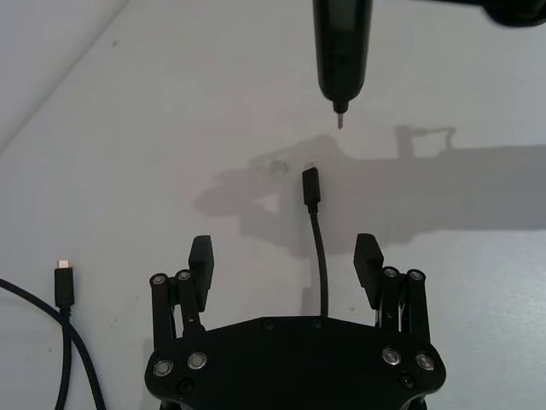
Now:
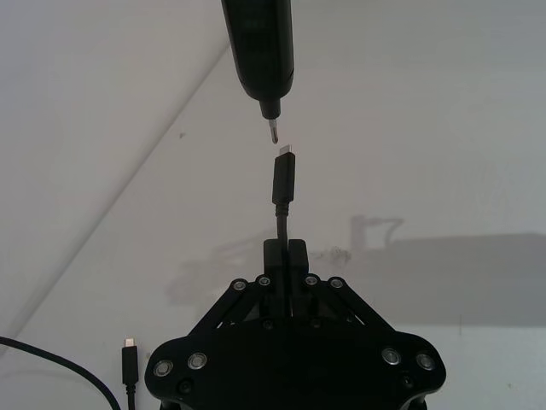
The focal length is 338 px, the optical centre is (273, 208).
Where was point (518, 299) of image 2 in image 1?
[443, 206]
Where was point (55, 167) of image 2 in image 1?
out of view
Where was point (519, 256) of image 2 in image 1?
[448, 168]
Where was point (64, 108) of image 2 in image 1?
out of view
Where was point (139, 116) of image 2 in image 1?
[61, 14]
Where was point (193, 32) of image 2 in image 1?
out of view
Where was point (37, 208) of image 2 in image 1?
out of view
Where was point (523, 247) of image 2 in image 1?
[453, 159]
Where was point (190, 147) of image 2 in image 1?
[124, 56]
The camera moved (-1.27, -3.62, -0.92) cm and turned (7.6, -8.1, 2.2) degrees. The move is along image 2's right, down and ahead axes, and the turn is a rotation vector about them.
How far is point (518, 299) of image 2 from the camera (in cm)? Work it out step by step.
In image 1: (443, 206)
Lens distortion: small
With the camera's turn undone = (443, 206) rotated by (-7.6, 8.1, -2.2) degrees = (510, 245)
Disparity in y = 245 - 299 = -54 px
Pixels from centre = 245 - 208 = 37 px
Depth = (focal length * move down - pixels from centre * move ahead) / disparity = (338 * (-3.62) - 37 * (-0.92)) / (-54) = (-1223.56 - (-34.04)) / (-54) = -1189.52 / (-54) = 22.0 cm
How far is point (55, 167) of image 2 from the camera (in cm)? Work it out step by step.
In image 1: out of view, so can't triangulate
Depth ~ 36.7 cm
